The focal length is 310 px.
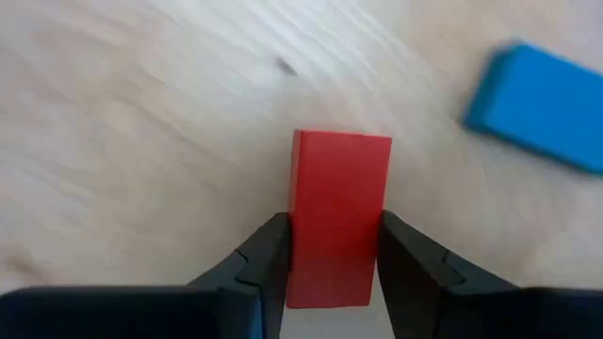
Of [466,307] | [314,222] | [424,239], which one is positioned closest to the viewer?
[466,307]

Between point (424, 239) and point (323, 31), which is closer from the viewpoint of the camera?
point (424, 239)

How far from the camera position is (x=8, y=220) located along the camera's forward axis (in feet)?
0.393

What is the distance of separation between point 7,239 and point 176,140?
0.265 feet

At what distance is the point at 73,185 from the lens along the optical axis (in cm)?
11.8

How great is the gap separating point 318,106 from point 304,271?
0.192ft

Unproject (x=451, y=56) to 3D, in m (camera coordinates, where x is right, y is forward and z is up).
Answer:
(0.054, 0.110, 0.041)

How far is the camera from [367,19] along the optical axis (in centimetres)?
10.8

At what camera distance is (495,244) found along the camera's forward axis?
121 mm

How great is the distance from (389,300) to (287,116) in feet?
0.230

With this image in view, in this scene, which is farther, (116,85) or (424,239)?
(116,85)

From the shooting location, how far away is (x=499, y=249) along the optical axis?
122mm

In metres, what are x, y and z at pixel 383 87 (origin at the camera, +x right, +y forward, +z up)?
(0.030, 0.112, 0.031)

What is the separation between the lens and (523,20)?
0.354ft

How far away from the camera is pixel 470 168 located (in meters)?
0.116

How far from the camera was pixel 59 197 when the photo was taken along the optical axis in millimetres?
118

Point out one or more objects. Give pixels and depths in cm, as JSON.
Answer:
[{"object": "blue block", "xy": [545, 104], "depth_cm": 10.0}, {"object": "red block", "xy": [338, 218], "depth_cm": 10.3}]

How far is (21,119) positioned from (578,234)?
22.0cm
